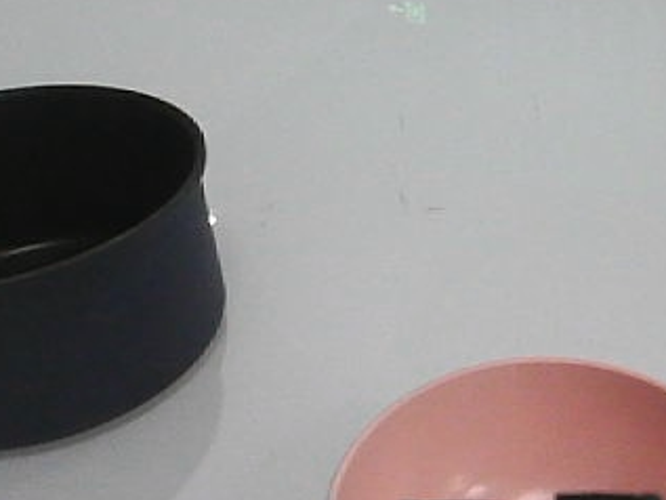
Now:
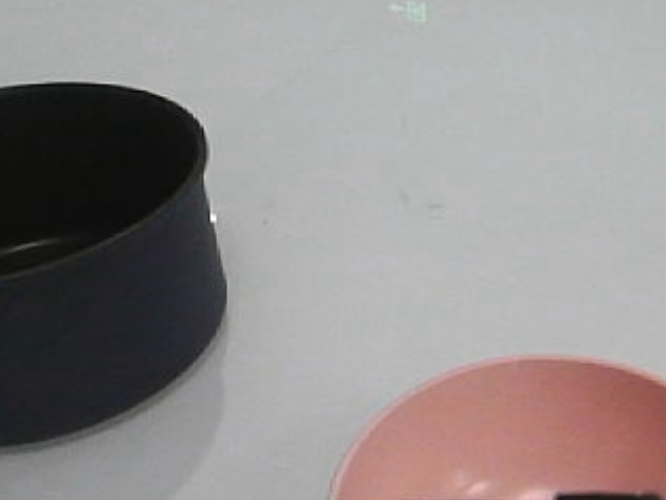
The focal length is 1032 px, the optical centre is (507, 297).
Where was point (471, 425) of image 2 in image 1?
[470, 428]
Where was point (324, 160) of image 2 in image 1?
[323, 162]
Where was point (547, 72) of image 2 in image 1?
[545, 74]
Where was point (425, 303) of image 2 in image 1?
[424, 305]
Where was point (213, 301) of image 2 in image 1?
[212, 303]
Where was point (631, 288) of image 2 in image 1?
[629, 291]
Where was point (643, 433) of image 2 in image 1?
[642, 436]
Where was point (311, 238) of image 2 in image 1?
[310, 240]
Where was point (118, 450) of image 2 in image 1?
[117, 453]
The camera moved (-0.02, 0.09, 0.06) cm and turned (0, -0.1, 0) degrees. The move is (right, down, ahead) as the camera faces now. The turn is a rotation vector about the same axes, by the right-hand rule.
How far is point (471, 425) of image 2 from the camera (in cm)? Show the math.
Match in image 1: (470, 428)
Lens distortion: small
Without the rotation = (470, 428) rotated by (0, 0.1, 0) degrees = (472, 428)
Disparity in y = 428 − 425 = 3 px, too small to triangulate
Estimated depth ≈ 36.6 cm
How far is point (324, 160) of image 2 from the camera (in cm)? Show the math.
Match in image 1: (323, 162)
Lens distortion: small
Without the rotation = (323, 162) rotated by (0, 0.1, 0) degrees = (325, 162)
Disparity in y = 162 − 160 = 2 px, too small to triangulate
Estimated depth ≈ 60.2 cm
